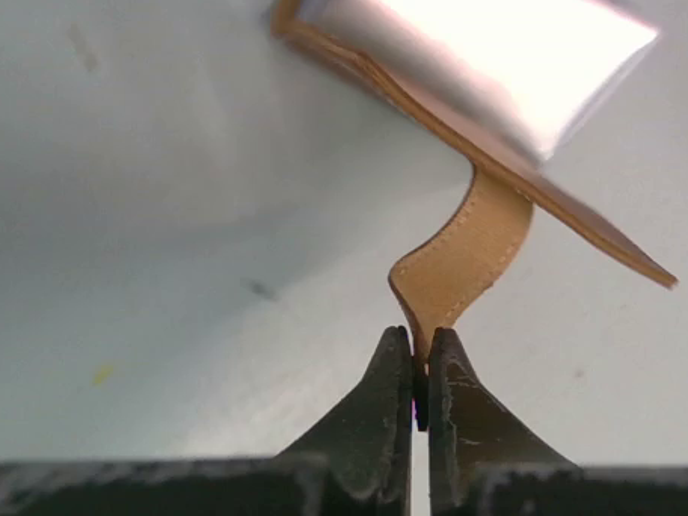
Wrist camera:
1. what is distance of the surface at (x=628, y=460) to the camera
Report lengths in inches. Tell me briefly.
About 10.2 in from the camera.
2. Find which of the surface at (x=362, y=405) and the surface at (x=566, y=316) lies farther from the camera. Tell me briefly.
The surface at (x=566, y=316) is further.
3. The surface at (x=675, y=205) and the surface at (x=383, y=457): which one is nearer to the camera? Tell me briefly.
The surface at (x=383, y=457).
4. Compute the depth of the surface at (x=661, y=125) in camera coordinates. Report lengths in inches. Tell me briefly.
Roughly 10.5 in.
5. what depth is the surface at (x=6, y=340) at
Report lengths in inches. Tell me briefly.
About 5.9 in.
